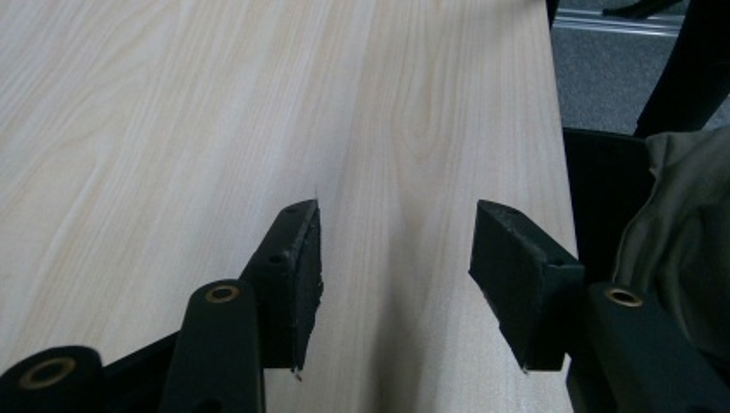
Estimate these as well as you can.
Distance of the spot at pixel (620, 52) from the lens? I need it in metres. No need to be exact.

1.10

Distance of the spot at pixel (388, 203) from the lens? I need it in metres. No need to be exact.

0.17

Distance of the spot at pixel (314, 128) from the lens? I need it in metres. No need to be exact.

0.19

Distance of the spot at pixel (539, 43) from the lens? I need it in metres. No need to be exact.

0.22

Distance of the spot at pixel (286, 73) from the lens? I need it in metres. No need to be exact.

0.21

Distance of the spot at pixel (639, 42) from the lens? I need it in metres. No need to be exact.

1.11

